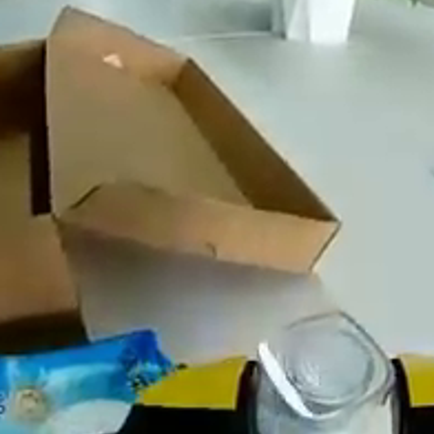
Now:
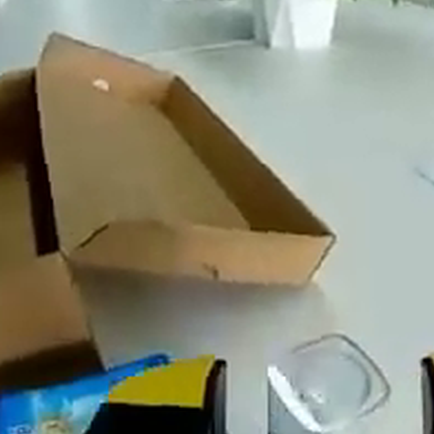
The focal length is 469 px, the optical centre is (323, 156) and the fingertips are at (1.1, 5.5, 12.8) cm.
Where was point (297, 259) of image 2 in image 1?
[299, 244]
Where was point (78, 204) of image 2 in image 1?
[78, 174]
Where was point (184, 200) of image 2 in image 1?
[187, 175]
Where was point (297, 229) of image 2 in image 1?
[302, 211]
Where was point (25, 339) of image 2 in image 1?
[10, 304]
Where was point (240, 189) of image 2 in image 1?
[245, 170]
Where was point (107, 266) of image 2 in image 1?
[102, 233]
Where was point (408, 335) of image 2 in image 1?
[410, 328]
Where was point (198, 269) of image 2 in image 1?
[200, 246]
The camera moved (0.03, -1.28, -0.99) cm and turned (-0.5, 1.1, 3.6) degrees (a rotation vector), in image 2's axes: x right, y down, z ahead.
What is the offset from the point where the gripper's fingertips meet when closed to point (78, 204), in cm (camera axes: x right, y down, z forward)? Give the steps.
In image 1: (78, 174)
Lens distortion: too large to triangulate
Depth by eye ≈ 22.9 cm
Right of the camera ≈ -13.3 cm
Down from the camera ≈ 2.7 cm
Offset = (right, down, depth) - fingertips = (-13.3, 2.7, 22.9) - (1.1, 5.5, 12.8) = (-14.4, -2.8, 10.1) cm
Would closing now pinch that exact spot? no
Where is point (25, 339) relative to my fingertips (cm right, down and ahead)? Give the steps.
In image 1: (10, 304)
Lens distortion: too large to triangulate
Depth by eye ≈ 18.4 cm
Right of the camera ≈ -14.7 cm
Down from the camera ≈ 9.1 cm
Offset = (right, down, depth) - fingertips = (-14.7, 9.1, 18.4) - (1.1, 5.5, 12.8) = (-15.8, 3.6, 5.6) cm
Would closing now pinch that exact spot? no
